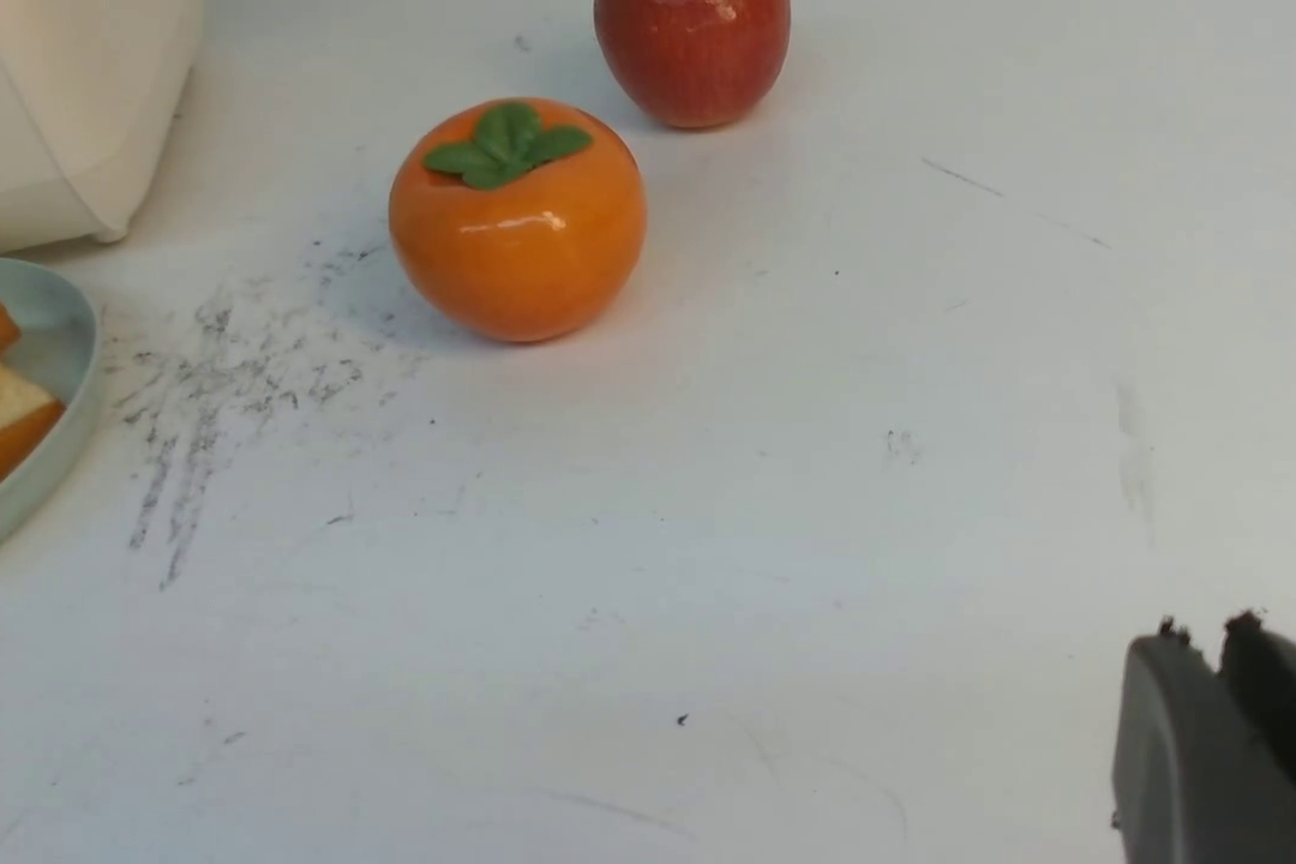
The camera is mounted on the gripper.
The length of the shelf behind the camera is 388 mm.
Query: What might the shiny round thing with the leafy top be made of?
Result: It looks like smooth, glossy plastic, as if it were an imitation fruit.
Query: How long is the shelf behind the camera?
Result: 388 mm
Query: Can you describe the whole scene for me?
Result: A scuffed white surface holds an orange persimmon with green leaves on top, and a red apple sits partly in view behind it. At the left edge are part of a pale blue-green dish with pieces of bread-like food and the corner of a cream-coloured object. A dark gripper part pokes in at the lower right.
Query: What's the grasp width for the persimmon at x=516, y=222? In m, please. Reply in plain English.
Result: Looks like 0.080 meters.
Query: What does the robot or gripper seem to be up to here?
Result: Possibly reaching for fruit
